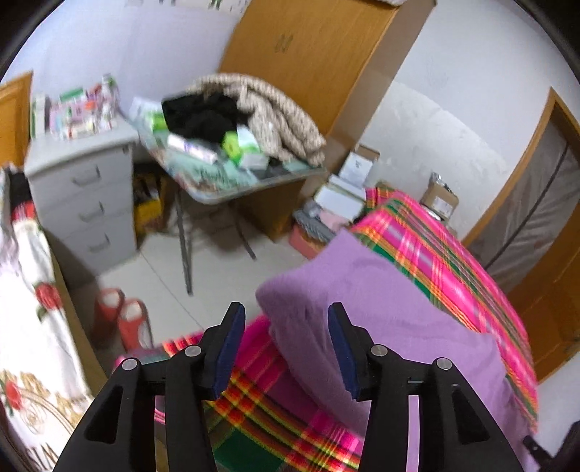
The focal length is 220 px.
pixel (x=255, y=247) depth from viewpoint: 1223 mm
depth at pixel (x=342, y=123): 898 mm
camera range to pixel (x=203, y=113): 536 mm
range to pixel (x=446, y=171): 1060 mm
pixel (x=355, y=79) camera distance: 682 mm
